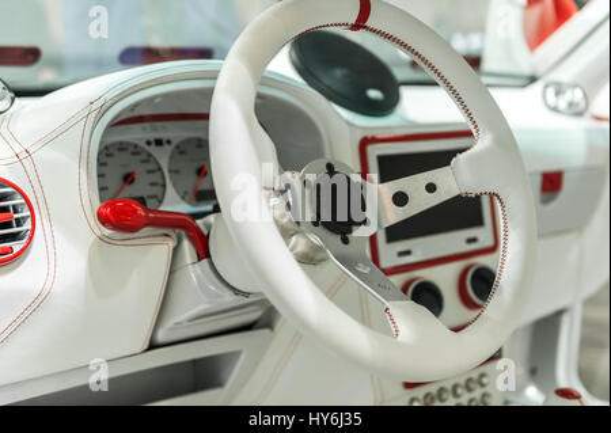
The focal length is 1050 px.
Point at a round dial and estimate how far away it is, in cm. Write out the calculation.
Location: (131, 174)
Opposite edges: (98, 155), (163, 196)
Apparent span = sqrt((163 - 98)^2 + (196 - 155)^2) = 77 px
Physical span: about 9.4 cm
Depth = focal length * physical span / apparent span = 1050 * 9.4 / 77 = 128.2 cm
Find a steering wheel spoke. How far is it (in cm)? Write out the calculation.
Location: (414, 194)
Opposite edges: (378, 211), (454, 178)
Apparent span = sqrt((454 - 378)^2 + (211 - 178)^2) = 83 px
Physical span: about 8.6 cm
Depth = focal length * physical span / apparent span = 1050 * 8.6 / 83 = 108.8 cm
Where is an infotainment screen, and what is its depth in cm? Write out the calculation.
Location: (435, 215)
Opposite edges: (390, 155), (458, 230)
Apparent span = sqrt((458 - 390)^2 + (230 - 155)^2) = 101 px
Physical span: about 13.9 cm
Depth = focal length * physical span / apparent span = 1050 * 13.9 / 101 = 144.5 cm
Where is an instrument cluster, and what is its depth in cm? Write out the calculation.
Location: (181, 149)
Opposite edges: (97, 166), (319, 125)
Apparent span = sqrt((319 - 97)^2 + (166 - 125)^2) = 226 px
Physical span: about 28.1 cm
Depth = focal length * physical span / apparent span = 1050 * 28.1 / 226 = 130.6 cm
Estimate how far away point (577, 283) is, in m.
1.78
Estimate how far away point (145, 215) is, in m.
1.10
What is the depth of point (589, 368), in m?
1.91
